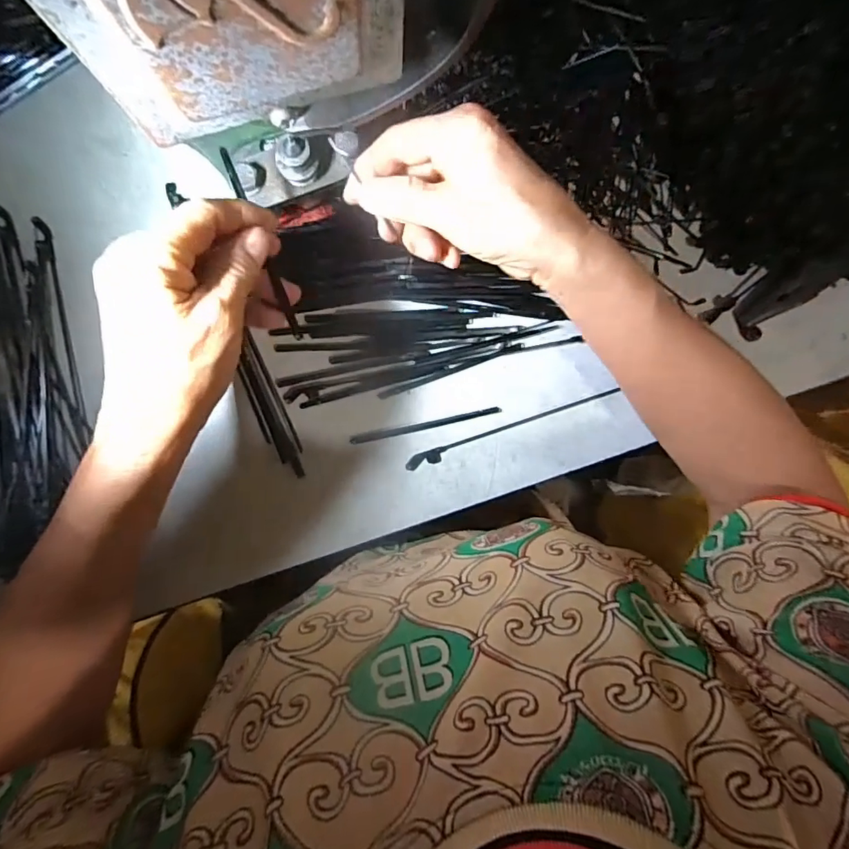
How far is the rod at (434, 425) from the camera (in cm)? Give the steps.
Endpoints: (349, 440), (501, 408)
Physical size ~ 10.4 cm
Size in the image = sqrt((501 - 349)**2 + (440 - 408)**2) = 155 px
Focal length ~ 500 px
Depth = focal length * physical size / size in the image = 500 * 10.4 / 155 = 33.5 cm
